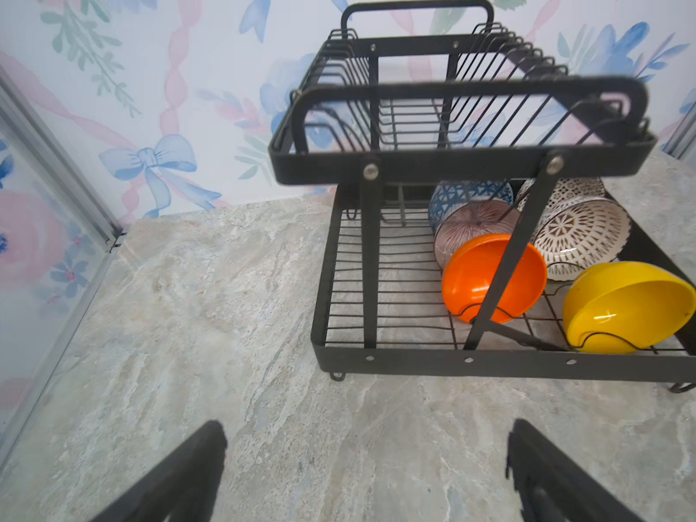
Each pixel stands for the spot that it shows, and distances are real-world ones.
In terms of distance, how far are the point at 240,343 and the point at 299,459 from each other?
0.151 metres

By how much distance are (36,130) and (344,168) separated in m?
0.545

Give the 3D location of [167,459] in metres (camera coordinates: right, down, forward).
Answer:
(-0.046, 0.048, 0.077)

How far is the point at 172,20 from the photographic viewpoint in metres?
0.407

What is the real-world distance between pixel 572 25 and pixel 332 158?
22.46 inches

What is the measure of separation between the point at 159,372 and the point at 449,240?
383mm

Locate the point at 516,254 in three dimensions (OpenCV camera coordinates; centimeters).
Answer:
(12.2, -0.4, 20.4)

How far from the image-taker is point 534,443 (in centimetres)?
7.6

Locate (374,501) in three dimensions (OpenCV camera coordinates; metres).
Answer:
(0.024, 0.200, 0.254)

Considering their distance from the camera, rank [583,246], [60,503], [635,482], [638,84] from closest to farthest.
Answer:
[638,84] < [635,482] < [60,503] < [583,246]

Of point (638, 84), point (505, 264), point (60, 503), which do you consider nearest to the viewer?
point (638, 84)

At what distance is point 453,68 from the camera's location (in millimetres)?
353

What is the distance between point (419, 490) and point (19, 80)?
681 millimetres

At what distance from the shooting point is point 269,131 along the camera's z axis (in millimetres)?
507

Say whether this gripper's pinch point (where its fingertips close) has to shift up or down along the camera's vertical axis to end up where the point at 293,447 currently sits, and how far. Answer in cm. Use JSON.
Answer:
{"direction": "down", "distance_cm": 11.9}

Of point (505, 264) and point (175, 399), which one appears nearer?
point (505, 264)

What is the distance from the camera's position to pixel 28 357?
40.9cm

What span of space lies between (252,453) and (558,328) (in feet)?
1.229

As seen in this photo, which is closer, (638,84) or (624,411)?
(638,84)

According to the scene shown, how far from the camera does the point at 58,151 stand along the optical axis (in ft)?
1.579

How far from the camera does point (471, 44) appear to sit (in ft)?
1.101

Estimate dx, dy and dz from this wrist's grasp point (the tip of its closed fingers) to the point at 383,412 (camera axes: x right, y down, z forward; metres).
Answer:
(0.032, 0.096, 0.210)

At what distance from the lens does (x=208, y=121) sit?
488 mm

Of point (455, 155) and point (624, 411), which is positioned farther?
point (624, 411)

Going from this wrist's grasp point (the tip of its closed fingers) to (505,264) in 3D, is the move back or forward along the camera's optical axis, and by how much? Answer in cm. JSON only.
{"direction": "forward", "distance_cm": 12.0}

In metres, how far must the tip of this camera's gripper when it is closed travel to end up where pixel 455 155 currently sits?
0.137

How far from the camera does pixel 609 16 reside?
459 mm
